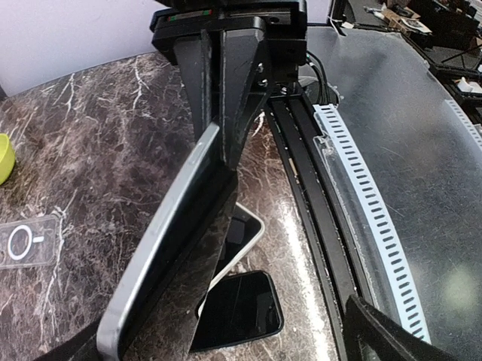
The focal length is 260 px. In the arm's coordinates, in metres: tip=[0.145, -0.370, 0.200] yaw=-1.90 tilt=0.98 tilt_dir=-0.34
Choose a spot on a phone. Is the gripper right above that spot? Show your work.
Phone: at (242, 312)
Going straight down, the gripper lands at: (238, 323)
Gap right in the image ≈ 0.004 m
Gap up in the image ≈ 0.013 m
Image right, in the arm's axes = (cos(yaw), sin(yaw)) = (cos(-1.90), sin(-1.90)) = (-0.323, -0.946)
Image up, in the arm's axes = (-sin(yaw), cos(yaw)) = (0.946, -0.323)
Move = gap right · image right + gap up · image up = 0.004 · (-0.323, -0.946) + 0.013 · (0.946, -0.323) = (0.011, -0.008) m
New position = tip + move = (0.145, -0.370) + (0.011, -0.008) = (0.156, -0.378) m
Length of the move = √(0.011² + (-0.008)²) = 0.014 m
Lined up (within 0.02 m)? 0.014 < 0.02, so yes
